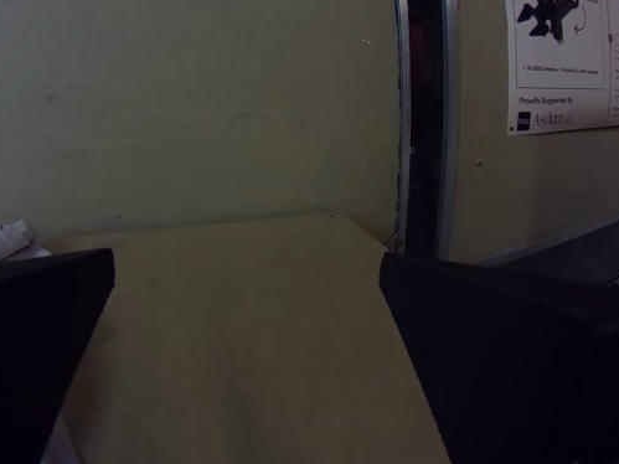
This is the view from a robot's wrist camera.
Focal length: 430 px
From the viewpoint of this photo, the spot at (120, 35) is 0.46 m away.
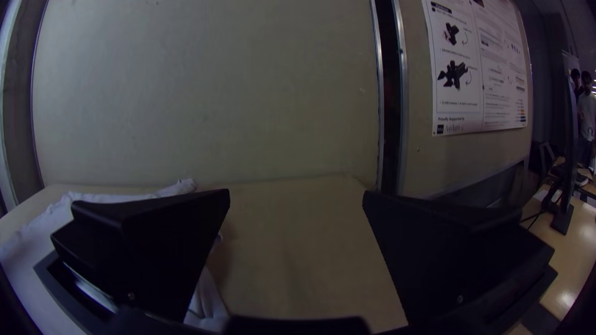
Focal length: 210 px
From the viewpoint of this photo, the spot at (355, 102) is 0.58 m away.
